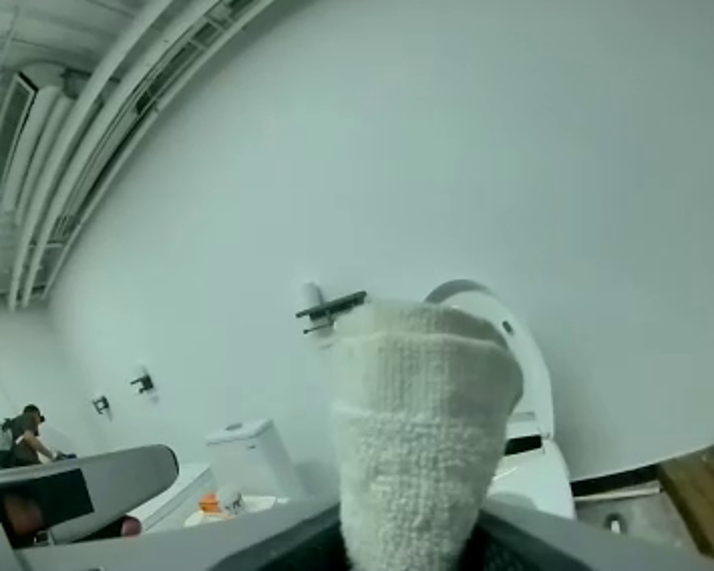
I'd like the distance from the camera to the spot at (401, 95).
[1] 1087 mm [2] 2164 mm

1

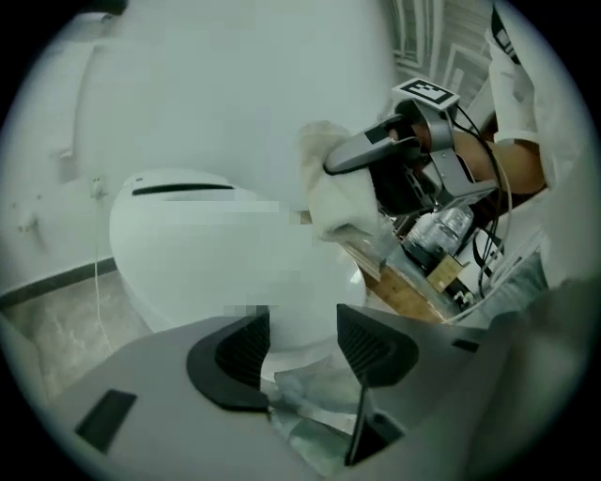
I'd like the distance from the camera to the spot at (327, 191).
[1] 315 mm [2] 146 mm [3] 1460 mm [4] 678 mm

2

